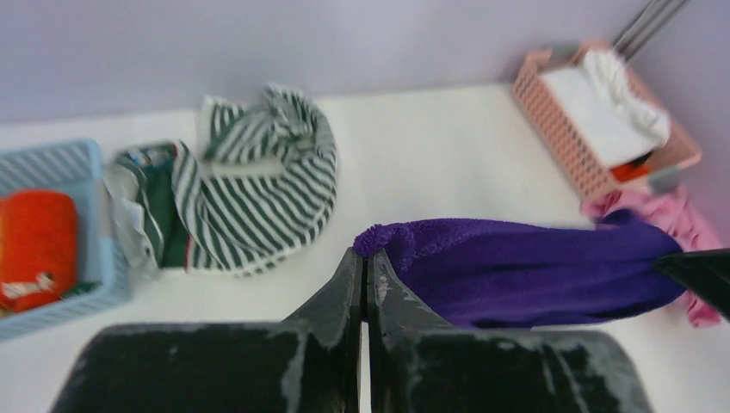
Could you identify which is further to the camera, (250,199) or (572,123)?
(572,123)

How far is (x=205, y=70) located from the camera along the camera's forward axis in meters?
0.540

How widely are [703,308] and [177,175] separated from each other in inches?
29.72

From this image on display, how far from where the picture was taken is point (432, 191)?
0.606 metres

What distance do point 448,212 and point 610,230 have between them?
0.320 meters

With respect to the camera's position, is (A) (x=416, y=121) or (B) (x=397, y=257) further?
(A) (x=416, y=121)

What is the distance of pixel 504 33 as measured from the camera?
0.640 m

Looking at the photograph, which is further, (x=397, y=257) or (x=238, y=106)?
(x=238, y=106)

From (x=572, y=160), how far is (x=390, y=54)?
365 mm

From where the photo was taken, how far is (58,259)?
424mm

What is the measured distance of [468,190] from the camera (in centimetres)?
61.7

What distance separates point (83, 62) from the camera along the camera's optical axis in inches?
18.78

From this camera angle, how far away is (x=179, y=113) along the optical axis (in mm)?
589

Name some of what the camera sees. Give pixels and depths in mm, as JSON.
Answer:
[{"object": "white cloth", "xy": [602, 107], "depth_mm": 663}]

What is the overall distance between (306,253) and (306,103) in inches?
9.17

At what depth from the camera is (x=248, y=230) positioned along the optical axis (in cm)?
51.1

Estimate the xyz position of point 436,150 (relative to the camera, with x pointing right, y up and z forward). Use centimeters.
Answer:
(11.4, 9.9, 64.3)

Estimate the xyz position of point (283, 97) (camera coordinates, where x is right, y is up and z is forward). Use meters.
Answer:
(-0.137, 0.174, 0.587)
